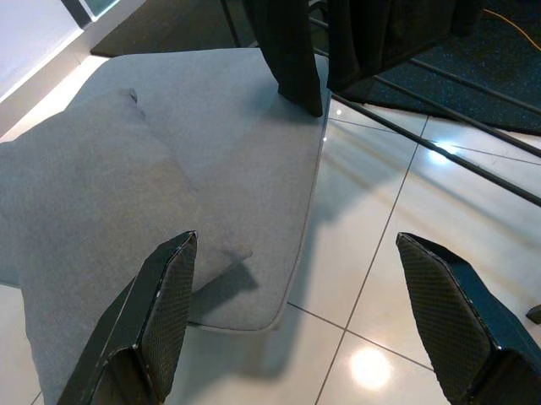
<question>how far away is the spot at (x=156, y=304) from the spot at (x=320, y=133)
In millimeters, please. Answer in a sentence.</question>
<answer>I'd say 518 millimetres.</answer>
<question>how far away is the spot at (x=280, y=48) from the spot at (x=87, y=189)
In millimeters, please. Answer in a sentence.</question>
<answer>I'd say 311 millimetres.</answer>
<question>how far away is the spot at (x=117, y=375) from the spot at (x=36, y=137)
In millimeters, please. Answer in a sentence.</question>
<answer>I'd say 533 millimetres.</answer>
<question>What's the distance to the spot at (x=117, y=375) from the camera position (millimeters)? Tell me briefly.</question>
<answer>About 65 millimetres.</answer>
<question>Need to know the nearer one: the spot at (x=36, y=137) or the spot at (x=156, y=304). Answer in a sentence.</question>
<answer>The spot at (x=156, y=304) is in front.</answer>
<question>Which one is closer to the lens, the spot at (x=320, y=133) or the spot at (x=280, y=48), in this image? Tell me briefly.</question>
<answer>Closer: the spot at (x=280, y=48)</answer>
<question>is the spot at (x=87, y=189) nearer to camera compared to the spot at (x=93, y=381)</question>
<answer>No.</answer>
